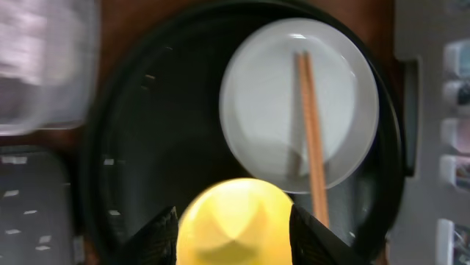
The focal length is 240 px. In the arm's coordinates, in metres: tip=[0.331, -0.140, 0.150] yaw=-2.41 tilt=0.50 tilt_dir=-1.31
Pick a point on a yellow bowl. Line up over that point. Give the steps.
Yellow bowl: pixel (233, 224)
Where the gripper would land: (197, 162)
Offset right in the image ≈ 0.040 m
Offset up in the image ≈ -0.068 m
Image right, in the arm's axes = (cos(yaw), sin(yaw)) = (cos(-2.41), sin(-2.41)) = (-0.744, -0.668)
Image up, in the arm's axes = (-sin(yaw), cos(yaw)) = (0.668, -0.744)
Move = offset right · image right + offset up · image up = 0.040 · (-0.744, -0.668) + (-0.068) · (0.668, -0.744) = (-0.075, 0.024) m
Target = tip + move = (0.331, -0.140) + (-0.075, 0.024) = (0.256, -0.116) m
Distance to move = √((-0.075)² + 0.024²) = 0.079 m
Lined up before moving (within 0.02 m)? 0.079 ≥ 0.02, so no
